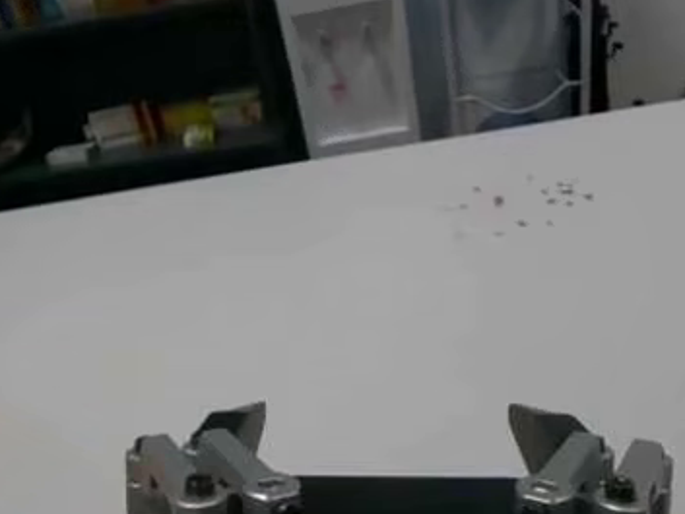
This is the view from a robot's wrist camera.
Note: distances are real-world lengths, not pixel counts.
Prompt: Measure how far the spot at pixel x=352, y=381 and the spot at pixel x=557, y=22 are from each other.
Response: 1732mm.

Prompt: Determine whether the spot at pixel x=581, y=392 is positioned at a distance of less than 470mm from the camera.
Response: Yes.

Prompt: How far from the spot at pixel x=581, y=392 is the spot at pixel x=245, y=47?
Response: 1754mm.

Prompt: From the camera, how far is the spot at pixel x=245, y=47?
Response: 1896mm.

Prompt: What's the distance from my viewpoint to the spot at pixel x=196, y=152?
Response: 1753mm.

